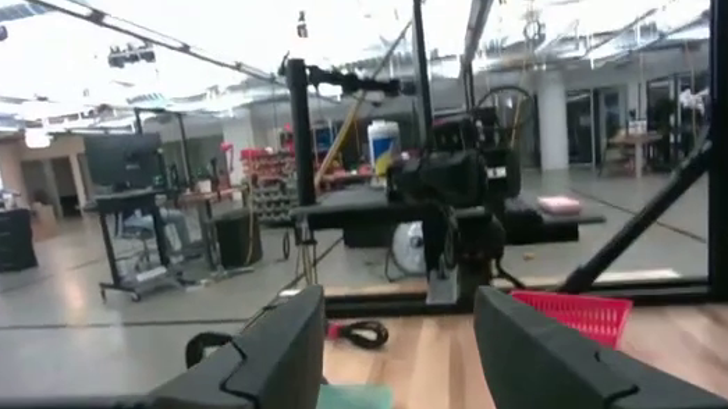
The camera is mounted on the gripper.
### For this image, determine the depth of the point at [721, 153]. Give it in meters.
0.781 m

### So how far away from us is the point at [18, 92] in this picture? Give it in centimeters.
509.2 cm

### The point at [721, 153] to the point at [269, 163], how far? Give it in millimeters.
4541 mm

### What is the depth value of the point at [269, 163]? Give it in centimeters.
499.1 cm

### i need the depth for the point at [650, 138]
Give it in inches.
197.1 in

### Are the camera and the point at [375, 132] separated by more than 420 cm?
No

